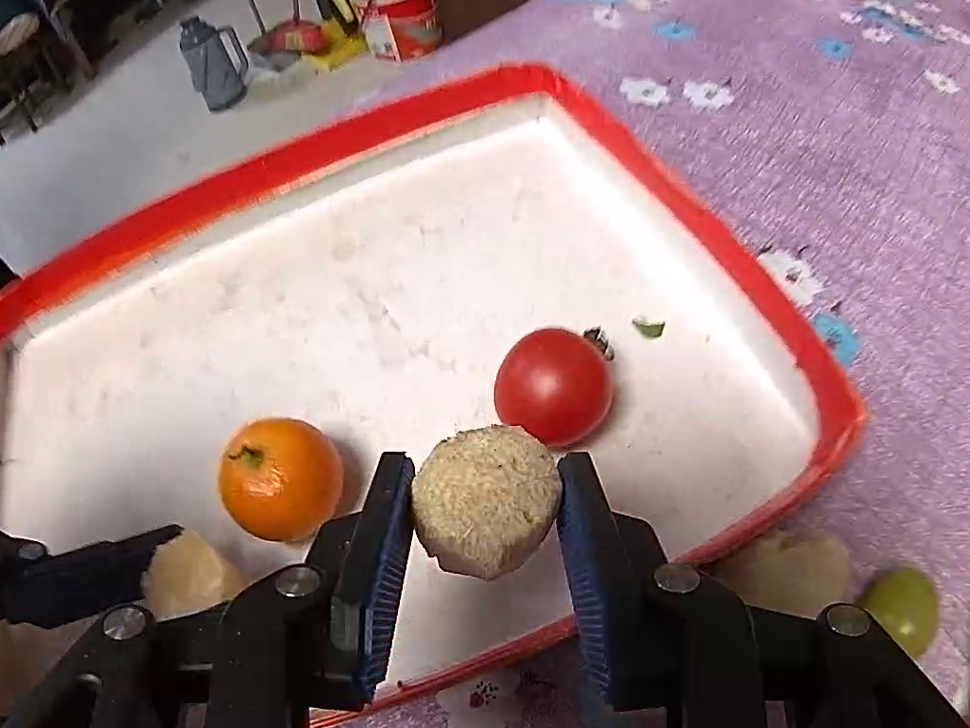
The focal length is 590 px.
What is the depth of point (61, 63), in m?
2.53
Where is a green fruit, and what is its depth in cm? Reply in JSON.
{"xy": [901, 598], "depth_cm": 10.8}
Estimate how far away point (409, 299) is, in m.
0.21
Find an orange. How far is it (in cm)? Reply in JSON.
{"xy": [277, 470], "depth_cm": 14.0}
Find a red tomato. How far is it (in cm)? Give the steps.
Location: (552, 388)
Edge pixels: (503, 359), (607, 412)
Size in pixels = sqrt((607 - 503)^2 + (412 - 359)^2) = 117 px
Actual size: about 3.1 cm
Distance = focal length * actual size / size in pixels = 590 * 3.1 / 117 = 15.6 cm
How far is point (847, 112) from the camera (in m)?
0.24
